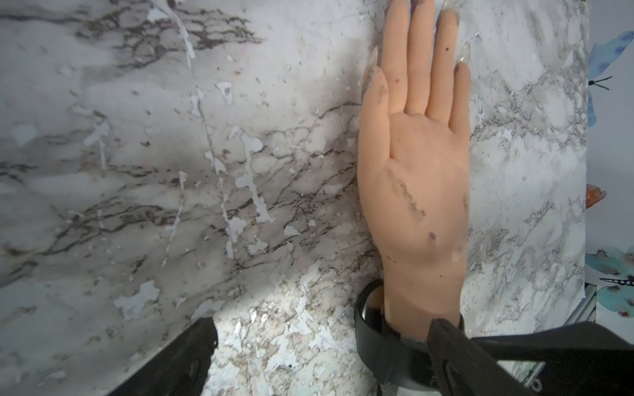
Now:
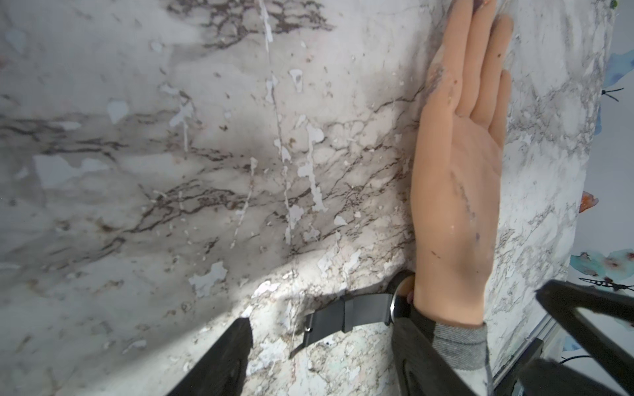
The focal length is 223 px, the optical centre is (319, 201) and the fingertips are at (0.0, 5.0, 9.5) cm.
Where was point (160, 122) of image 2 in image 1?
[73, 142]
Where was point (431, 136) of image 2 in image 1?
[366, 135]
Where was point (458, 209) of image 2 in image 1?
[402, 208]
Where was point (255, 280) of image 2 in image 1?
[194, 299]
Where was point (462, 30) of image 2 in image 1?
[400, 30]
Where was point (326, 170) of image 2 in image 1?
[268, 179]
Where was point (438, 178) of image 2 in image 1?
[376, 177]
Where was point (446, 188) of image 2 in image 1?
[385, 187]
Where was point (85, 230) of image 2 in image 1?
out of view
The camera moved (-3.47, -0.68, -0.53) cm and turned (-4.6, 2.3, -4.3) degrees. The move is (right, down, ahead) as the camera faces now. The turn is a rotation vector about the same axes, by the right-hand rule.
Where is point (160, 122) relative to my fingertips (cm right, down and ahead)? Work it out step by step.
In image 1: (73, 142)
Lens distortion: small
With the camera's turn undone = (73, 142) rotated by (4.6, -2.3, 4.3) degrees = (51, 99)
Disparity in x = 51 - 160 = -109 px
Pixels from centre = 51 - 319 = -268 px
Depth = (focal length × move right - pixels from centre × move ahead) / disparity = (223 × (-3.47) - (-268) × (-0.53)) / (-109) = (-773.81 - 142.04) / (-109) = -915.85 / (-109) = 8.4 cm
Right of the camera ≈ -6.0 cm
Down from the camera ≈ -2.8 cm
Offset = (right, down, depth) - fingertips = (-6.0, -2.8, 8.4) - (0.0, 5.0, 9.5) = (-6.0, -7.8, -1.1) cm
Between the fingers? no
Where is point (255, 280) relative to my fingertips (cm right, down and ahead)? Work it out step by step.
In image 1: (194, 299)
Lens distortion: small
With the camera's turn undone = (194, 299) rotated by (4.6, -2.3, 4.3) degrees = (180, 271)
Disparity in x = 180 - 255 = -75 px
Pixels from centre = 180 - 319 = -139 px
Depth = (focal length × move right - pixels from centre × move ahead) / disparity = (223 × (-3.47) - (-139) × (-0.53)) / (-75) = (-773.81 - 73.67) / (-75) = -847.48 / (-75) = 11.3 cm
Right of the camera ≈ -3.2 cm
Down from the camera ≈ 3.7 cm
Offset = (right, down, depth) - fingertips = (-3.2, 3.7, 11.3) - (0.0, 5.0, 9.5) = (-3.2, -1.3, 1.8) cm
Between the fingers? no
